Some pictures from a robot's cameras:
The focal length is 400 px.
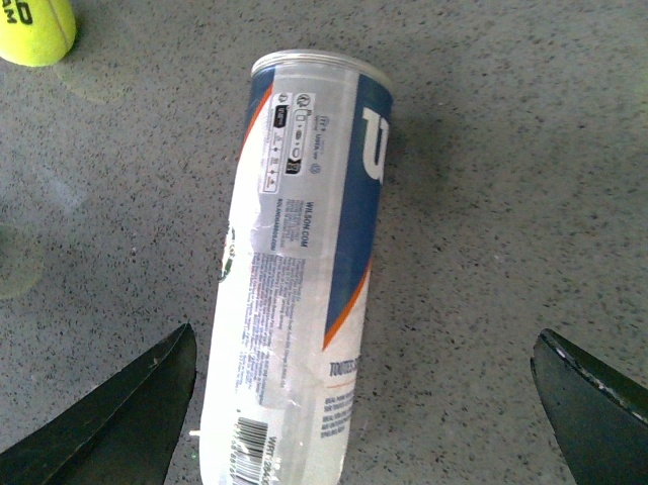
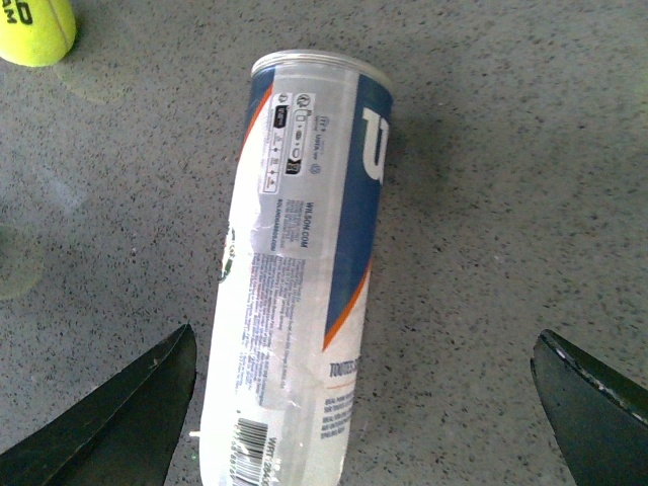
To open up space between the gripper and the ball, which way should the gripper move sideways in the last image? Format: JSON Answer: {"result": "right"}
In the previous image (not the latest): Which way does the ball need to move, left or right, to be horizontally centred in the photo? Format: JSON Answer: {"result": "right"}
